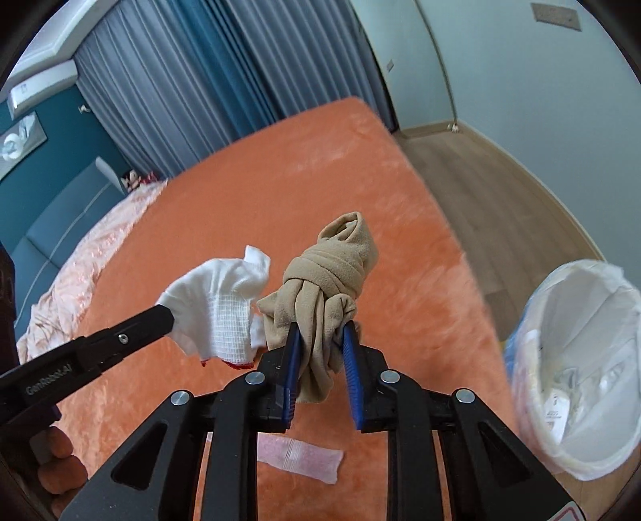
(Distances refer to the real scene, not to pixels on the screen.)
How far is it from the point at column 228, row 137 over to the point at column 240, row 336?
203.4 centimeters
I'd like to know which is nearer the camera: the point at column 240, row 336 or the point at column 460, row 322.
the point at column 240, row 336
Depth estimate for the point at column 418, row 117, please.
158.9 centimeters
